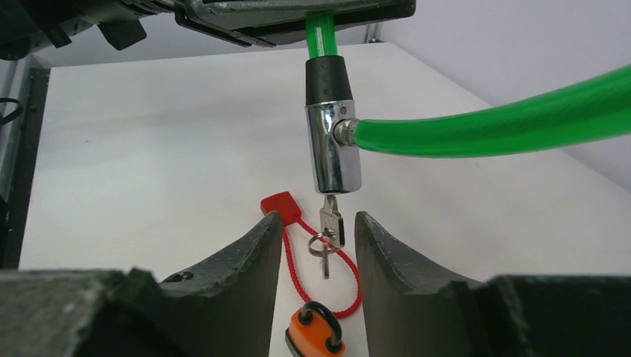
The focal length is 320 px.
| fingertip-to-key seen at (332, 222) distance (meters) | 0.009 |
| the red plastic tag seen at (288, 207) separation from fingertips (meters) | 0.182 |
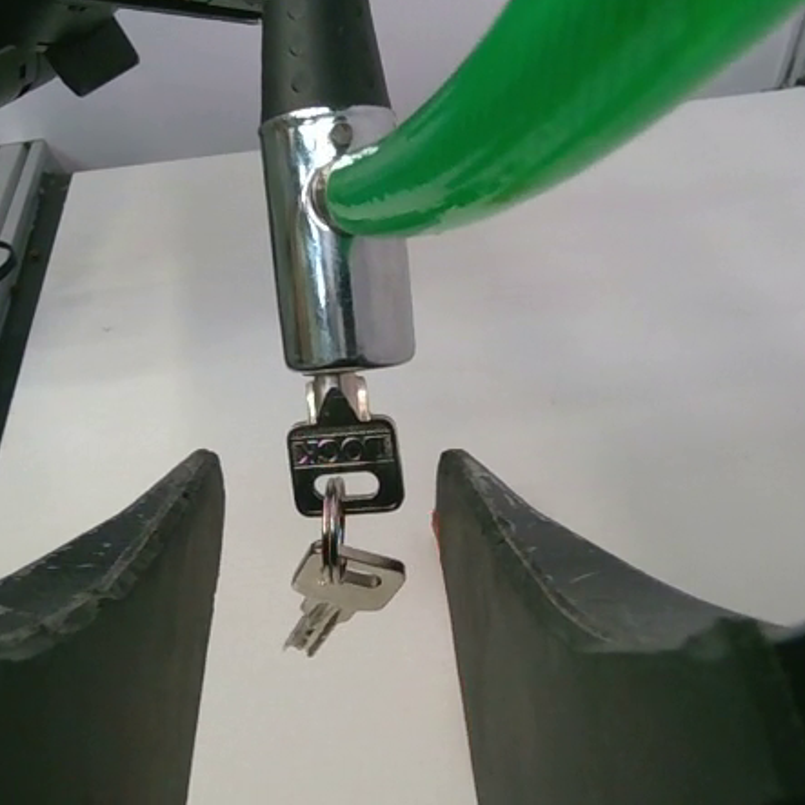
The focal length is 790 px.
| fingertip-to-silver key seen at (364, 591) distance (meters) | 0.031 |
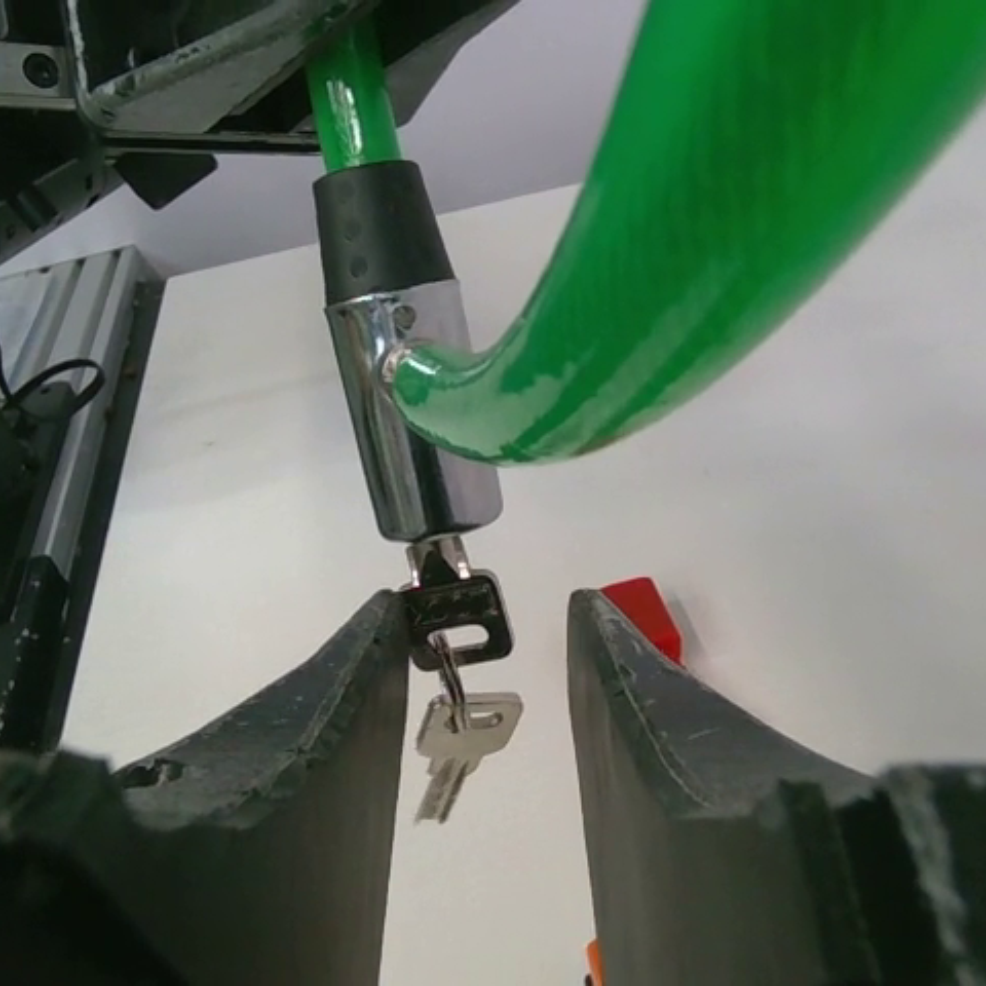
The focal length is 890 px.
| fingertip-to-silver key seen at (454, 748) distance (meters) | 0.025 |
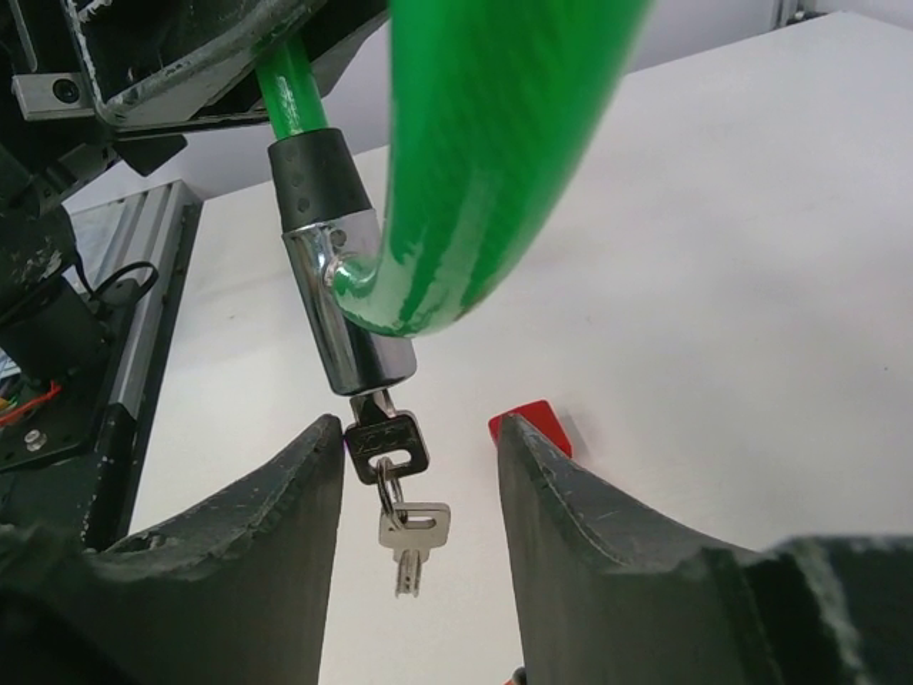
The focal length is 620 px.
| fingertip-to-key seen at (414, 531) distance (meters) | 0.027 |
